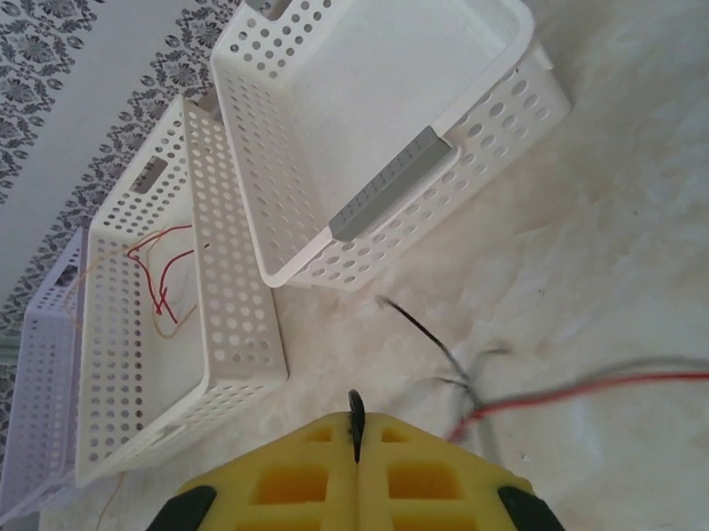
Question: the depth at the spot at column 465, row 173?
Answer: 0.263 metres

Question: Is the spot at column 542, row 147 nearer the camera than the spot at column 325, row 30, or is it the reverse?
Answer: The spot at column 542, row 147

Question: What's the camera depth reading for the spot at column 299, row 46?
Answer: 0.453 metres

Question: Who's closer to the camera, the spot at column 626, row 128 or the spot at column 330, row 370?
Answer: The spot at column 626, row 128

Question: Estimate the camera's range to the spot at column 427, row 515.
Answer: 0.058 metres

